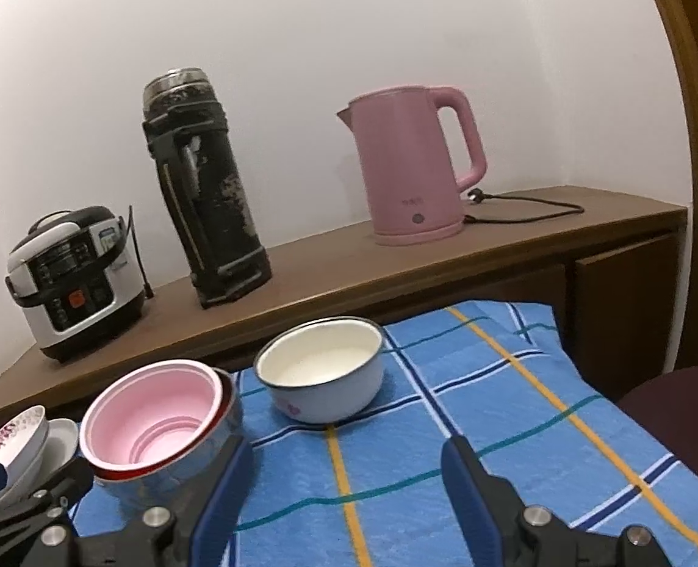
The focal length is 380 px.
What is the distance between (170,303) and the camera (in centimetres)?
57.4

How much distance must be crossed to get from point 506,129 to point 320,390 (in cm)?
82.7

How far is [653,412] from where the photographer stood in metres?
0.330

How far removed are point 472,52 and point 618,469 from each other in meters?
0.896

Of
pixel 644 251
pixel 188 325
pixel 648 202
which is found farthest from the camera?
pixel 648 202

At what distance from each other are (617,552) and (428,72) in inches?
34.90

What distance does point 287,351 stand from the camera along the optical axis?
12.73 inches

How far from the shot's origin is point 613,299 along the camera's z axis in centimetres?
48.4

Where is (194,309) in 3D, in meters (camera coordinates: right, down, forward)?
(-0.218, 0.032, 0.495)

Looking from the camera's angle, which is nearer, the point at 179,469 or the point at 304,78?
the point at 179,469

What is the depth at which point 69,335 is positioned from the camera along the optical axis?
0.421m

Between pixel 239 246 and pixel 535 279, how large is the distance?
0.399 meters

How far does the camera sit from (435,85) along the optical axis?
2.466 ft

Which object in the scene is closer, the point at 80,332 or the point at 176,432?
the point at 176,432

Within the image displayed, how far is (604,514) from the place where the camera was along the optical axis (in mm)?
134

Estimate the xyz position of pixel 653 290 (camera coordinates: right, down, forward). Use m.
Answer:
(0.553, -0.017, 0.516)

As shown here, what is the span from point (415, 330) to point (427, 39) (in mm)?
714

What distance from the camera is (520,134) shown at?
81.2cm

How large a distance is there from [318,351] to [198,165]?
0.291m

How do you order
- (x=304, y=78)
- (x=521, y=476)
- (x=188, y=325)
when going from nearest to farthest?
(x=521, y=476)
(x=188, y=325)
(x=304, y=78)

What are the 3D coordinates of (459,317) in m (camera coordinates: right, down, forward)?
(0.117, 0.033, 0.382)

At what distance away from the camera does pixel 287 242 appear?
0.793 m

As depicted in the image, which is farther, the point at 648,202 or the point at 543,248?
the point at 648,202
